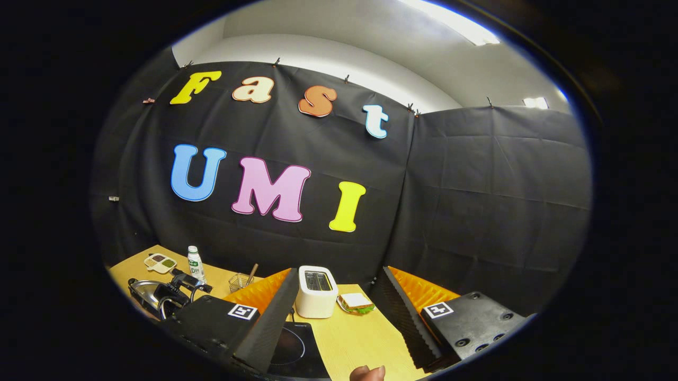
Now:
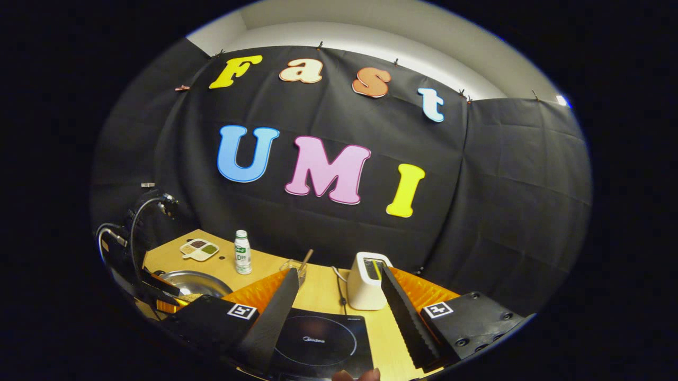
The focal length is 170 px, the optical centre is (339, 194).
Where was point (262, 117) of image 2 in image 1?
[212, 137]
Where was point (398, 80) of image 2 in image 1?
[344, 98]
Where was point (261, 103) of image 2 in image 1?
[213, 123]
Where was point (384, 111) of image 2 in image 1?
[327, 130]
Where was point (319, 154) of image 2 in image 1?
[262, 174]
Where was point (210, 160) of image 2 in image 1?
[165, 178]
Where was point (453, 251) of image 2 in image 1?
[402, 260]
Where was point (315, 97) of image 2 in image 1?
[262, 117]
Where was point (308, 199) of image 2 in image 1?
[253, 218]
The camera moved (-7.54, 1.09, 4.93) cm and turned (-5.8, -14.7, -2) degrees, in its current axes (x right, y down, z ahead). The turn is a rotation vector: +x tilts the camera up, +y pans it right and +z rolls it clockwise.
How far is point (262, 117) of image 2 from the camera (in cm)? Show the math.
In image 1: (212, 137)
Lens distortion: too large to triangulate
Depth ≈ 74.3 cm
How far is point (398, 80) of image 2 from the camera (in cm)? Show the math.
In image 1: (344, 98)
Lens distortion: too large to triangulate
Depth ≈ 80.9 cm
